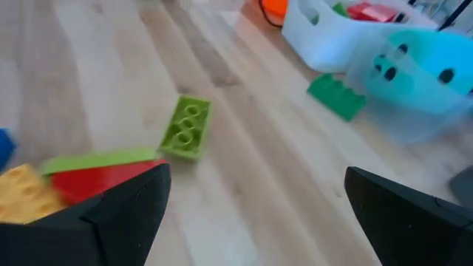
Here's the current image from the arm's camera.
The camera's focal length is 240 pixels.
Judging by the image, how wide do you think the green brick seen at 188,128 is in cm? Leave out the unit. 3.2
